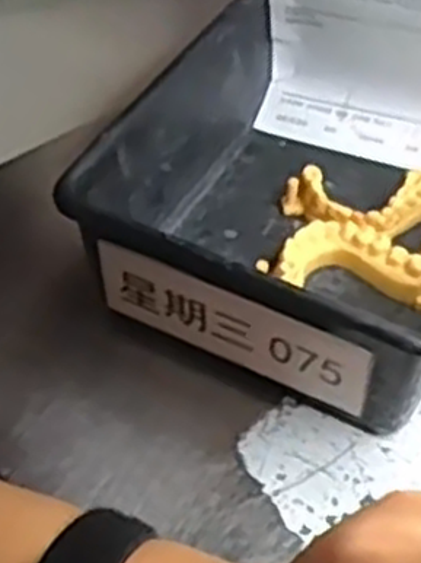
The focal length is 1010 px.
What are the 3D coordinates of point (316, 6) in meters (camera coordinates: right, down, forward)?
(0.048, -0.127, 0.482)

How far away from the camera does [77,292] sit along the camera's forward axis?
0.434 m

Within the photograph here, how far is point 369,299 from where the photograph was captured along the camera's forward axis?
440mm

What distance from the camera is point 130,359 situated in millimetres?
410

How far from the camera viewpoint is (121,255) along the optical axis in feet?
1.292

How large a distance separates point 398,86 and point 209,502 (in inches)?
9.10

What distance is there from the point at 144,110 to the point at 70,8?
0.680 feet

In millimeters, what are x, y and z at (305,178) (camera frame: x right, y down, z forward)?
(42, -46, 462)

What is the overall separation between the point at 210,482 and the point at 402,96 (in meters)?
0.223

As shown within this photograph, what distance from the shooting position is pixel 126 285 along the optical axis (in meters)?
0.402

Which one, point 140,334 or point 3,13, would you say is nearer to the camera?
point 140,334

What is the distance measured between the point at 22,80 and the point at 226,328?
24.5 centimetres

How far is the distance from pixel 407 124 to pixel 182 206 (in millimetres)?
119

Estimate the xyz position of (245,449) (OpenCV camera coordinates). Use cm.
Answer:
(1.3, 6.4, 38.1)

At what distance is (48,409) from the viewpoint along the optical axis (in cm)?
39.5

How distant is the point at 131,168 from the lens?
421 millimetres

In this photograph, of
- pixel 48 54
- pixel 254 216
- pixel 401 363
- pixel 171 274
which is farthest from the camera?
pixel 48 54

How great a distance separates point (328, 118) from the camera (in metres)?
0.511

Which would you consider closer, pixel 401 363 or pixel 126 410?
pixel 401 363

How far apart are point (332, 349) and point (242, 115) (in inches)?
6.91

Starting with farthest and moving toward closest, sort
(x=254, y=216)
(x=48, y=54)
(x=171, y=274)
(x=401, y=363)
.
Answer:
1. (x=48, y=54)
2. (x=254, y=216)
3. (x=171, y=274)
4. (x=401, y=363)

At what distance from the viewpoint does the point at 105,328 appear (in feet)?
1.373

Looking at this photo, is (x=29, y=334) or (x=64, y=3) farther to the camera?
(x=64, y=3)
